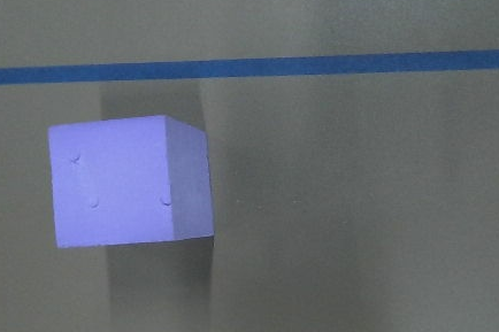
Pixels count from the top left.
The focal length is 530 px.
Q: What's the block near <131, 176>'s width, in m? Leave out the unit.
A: 0.081
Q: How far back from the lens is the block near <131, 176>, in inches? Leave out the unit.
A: 10.0
